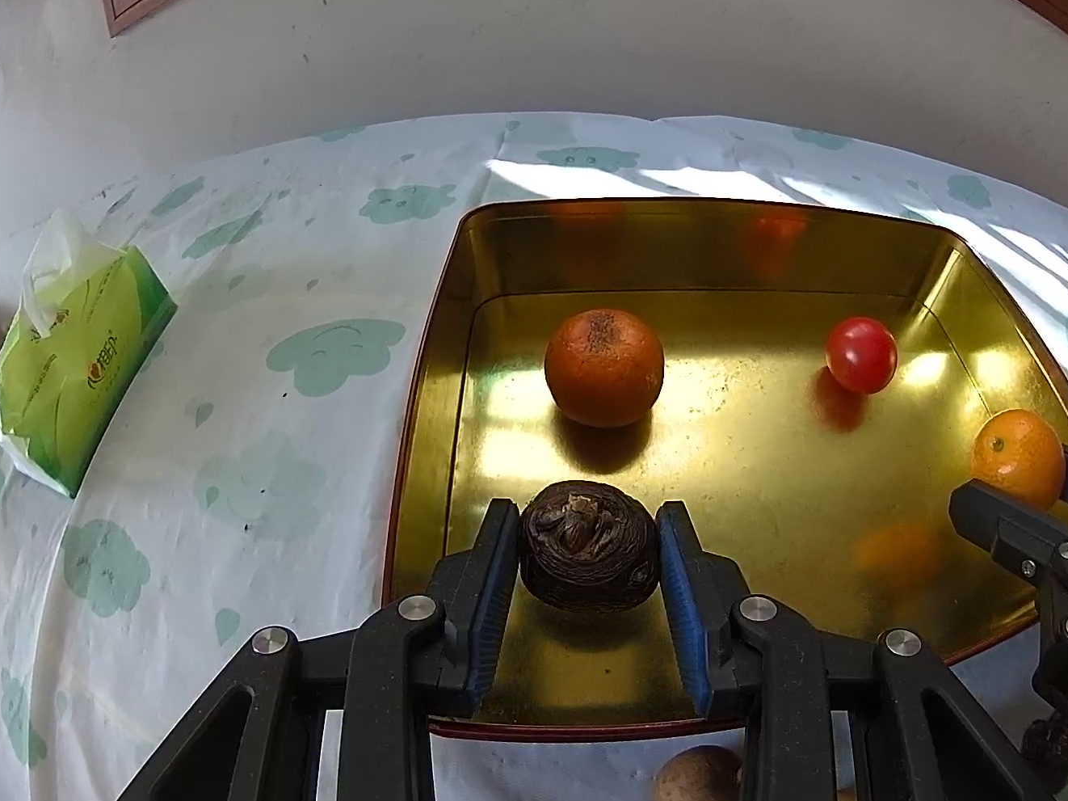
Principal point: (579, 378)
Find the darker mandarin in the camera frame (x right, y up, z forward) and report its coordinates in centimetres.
[0.6, 0.5, 15.8]
